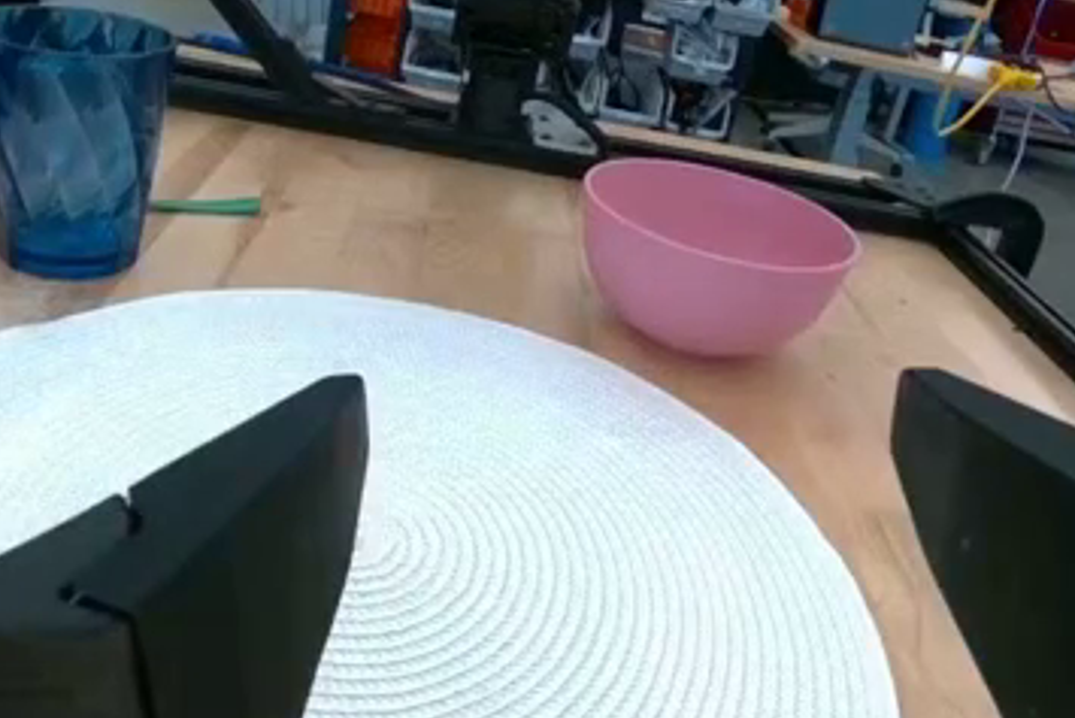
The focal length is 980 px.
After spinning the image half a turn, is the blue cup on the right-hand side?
yes

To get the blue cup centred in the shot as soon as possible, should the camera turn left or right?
left

